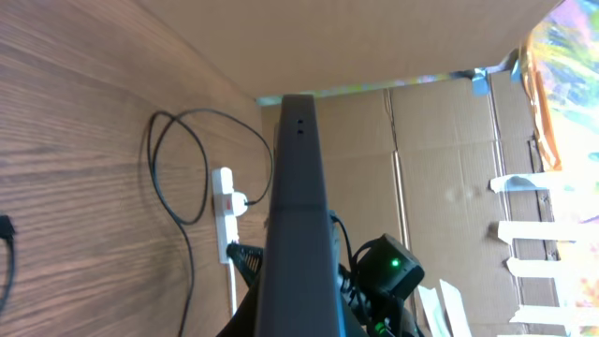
Is pixel (430, 95) less than 55cm away from where the picture was taken? no
Need depth of pixel (273, 100) from the camera. [cm] 106.8
is pixel (419, 139) behind pixel (130, 85) depth-wise yes
